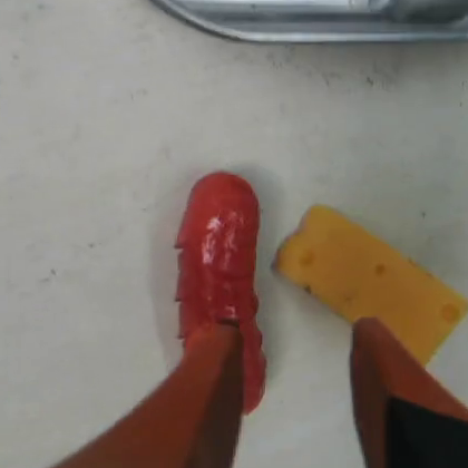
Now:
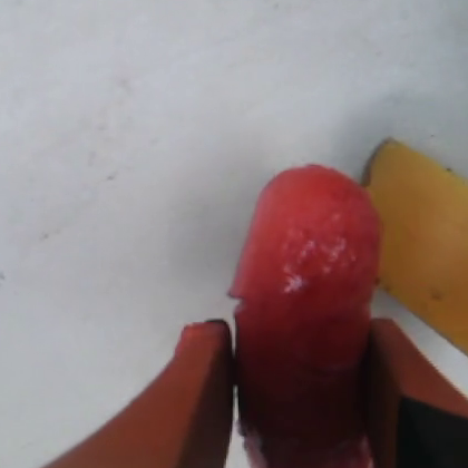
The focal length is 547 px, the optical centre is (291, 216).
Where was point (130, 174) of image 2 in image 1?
[157, 211]
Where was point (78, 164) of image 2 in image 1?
[126, 201]
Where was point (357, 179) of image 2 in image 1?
[294, 228]
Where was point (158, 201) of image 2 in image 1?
[171, 231]
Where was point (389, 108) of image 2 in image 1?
[317, 186]
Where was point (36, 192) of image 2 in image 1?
[94, 217]
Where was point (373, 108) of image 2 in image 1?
[308, 185]
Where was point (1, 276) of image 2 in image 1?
[54, 277]
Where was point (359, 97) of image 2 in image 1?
[300, 177]
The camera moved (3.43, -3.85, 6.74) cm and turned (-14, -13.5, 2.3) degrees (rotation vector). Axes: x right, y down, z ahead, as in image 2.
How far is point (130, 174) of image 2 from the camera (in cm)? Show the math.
Match in image 1: (157, 211)
Lens distortion: small
Corrected for the turn = (157, 211) rotated by (14, 13.5, -2.3) degrees = (284, 79)
Parallax in x = 284 - 130 = 154 px
Pixels from centre = 284 - 291 = -7 px
Depth = (focal length × move right - pixels from centre × move ahead) / parallax = (547 × 3.43 - (-7) × 6.74) / 154 = (1876.21 - (-47.18)) / 154 = 1923.39 / 154 = 12.5 cm
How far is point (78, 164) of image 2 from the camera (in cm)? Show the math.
Match in image 1: (126, 201)
Lens distortion: small
Corrected for the turn = (126, 201) rotated by (14, 13.5, -2.3) degrees = (254, 71)
Parallax in x = 254 - 78 = 176 px
Pixels from centre = 254 - 291 = -37 px
Depth = (focal length × move right - pixels from centre × move ahead) / parallax = (547 × 3.43 - (-37) × 6.74) / 176 = (1876.21 - (-249.38)) / 176 = 2125.59 / 176 = 12.1 cm
